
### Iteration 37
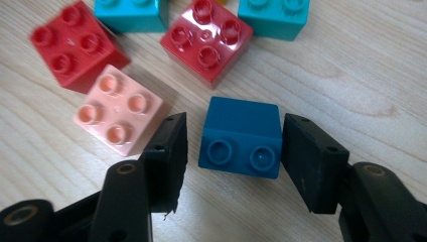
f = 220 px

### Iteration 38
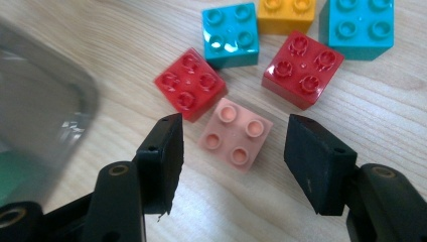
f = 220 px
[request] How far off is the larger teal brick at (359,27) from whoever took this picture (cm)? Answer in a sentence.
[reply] Along the camera's viewing axis, the larger teal brick at (359,27) is 11.7 centimeters out.
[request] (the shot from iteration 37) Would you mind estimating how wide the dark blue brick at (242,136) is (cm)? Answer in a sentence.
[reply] The breadth of the dark blue brick at (242,136) is about 3.1 centimeters.
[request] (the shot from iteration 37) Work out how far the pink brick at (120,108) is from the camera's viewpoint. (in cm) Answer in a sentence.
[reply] By my estimate, the pink brick at (120,108) is 9.9 centimeters from the camera.
